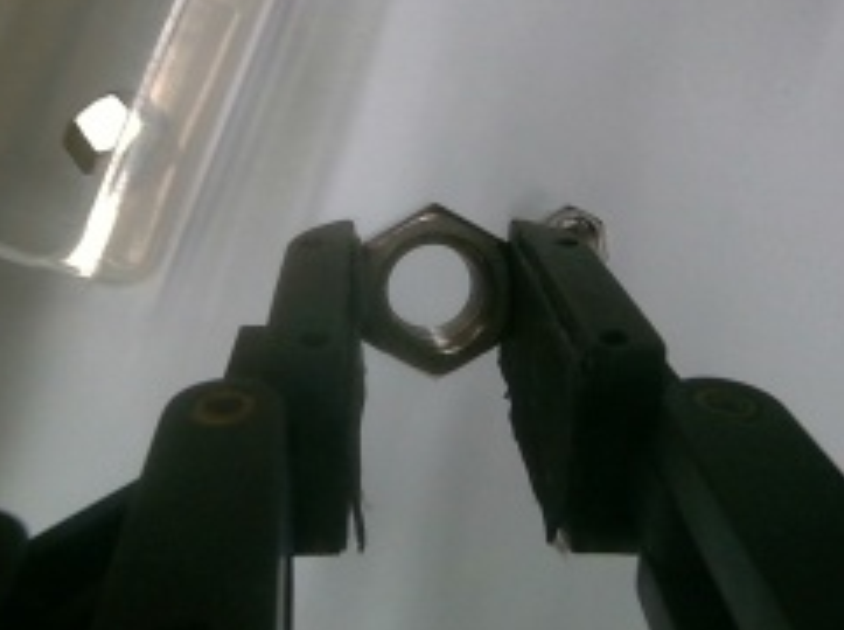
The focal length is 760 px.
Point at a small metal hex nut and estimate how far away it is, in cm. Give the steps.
Location: (429, 348)
Opposite edges: (431, 372), (439, 208)
Span in pixels = √((439 − 431)² + (372 − 208)²) = 164 px
Physical span ≈ 2.0 cm
Depth = focal length × physical span / span in pixels = 760 × 2.0 / 164 = 9.3 cm
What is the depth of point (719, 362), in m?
0.237
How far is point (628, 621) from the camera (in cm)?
22.3
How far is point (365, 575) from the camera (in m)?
0.215
